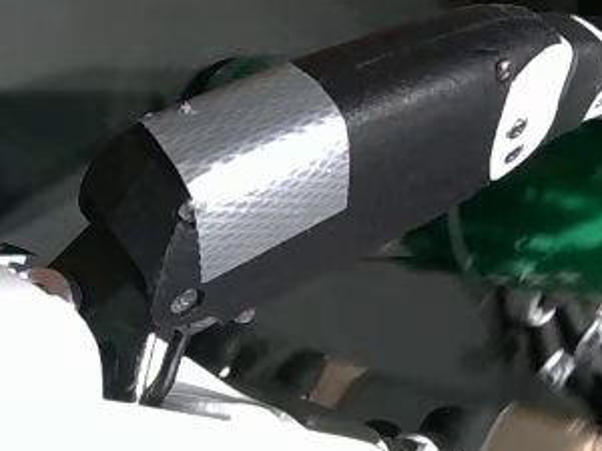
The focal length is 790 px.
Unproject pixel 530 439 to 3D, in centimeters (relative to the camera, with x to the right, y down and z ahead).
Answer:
(6.4, 5.9, 22.5)

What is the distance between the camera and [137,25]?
0.187 meters

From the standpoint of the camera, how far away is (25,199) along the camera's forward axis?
0.176 meters

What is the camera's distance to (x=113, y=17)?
182mm

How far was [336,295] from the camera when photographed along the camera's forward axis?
260 millimetres

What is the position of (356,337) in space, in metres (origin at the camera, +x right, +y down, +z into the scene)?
(0.018, 0.037, 0.271)

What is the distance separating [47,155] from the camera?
17.8 cm

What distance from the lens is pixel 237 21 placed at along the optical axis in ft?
0.685

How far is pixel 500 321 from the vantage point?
35.0 cm

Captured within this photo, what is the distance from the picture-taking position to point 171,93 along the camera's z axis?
20.0cm

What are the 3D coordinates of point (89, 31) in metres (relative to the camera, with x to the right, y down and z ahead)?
(-0.049, -0.045, 0.178)

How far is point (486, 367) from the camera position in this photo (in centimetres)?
35.0
